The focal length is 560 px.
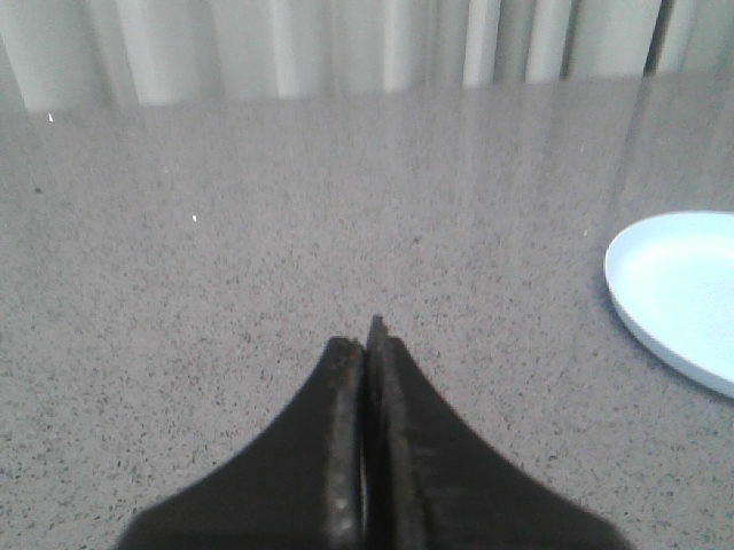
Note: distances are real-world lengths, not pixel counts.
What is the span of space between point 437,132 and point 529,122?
0.107m

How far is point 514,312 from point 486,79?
455mm

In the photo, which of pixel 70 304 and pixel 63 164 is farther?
pixel 63 164

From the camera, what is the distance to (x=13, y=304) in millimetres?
393

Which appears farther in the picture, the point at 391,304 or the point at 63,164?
the point at 63,164

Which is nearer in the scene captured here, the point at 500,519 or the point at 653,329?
the point at 500,519

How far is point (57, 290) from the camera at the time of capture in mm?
404

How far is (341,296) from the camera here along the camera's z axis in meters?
0.391

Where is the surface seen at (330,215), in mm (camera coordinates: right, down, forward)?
(-32, -29, 480)

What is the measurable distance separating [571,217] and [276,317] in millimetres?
259

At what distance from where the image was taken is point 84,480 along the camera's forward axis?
0.277m

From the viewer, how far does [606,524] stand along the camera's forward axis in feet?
0.199

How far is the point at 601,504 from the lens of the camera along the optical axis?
0.859 ft

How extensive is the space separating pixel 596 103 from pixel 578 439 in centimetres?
49.9

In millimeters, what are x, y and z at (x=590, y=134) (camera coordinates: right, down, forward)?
(237, -123, 604)

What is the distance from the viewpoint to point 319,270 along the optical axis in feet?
1.364

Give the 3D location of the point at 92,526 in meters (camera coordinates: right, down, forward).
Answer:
(-0.125, 0.126, 0.258)

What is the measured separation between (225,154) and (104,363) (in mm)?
299

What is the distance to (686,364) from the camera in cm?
31.0

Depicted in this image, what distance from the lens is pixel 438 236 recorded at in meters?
0.451

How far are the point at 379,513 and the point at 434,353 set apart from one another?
0.860 feet

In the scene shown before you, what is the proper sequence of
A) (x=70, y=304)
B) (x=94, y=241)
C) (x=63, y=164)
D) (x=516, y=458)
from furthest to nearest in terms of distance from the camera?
1. (x=63, y=164)
2. (x=94, y=241)
3. (x=70, y=304)
4. (x=516, y=458)

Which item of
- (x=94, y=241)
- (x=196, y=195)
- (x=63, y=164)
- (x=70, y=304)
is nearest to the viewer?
(x=70, y=304)
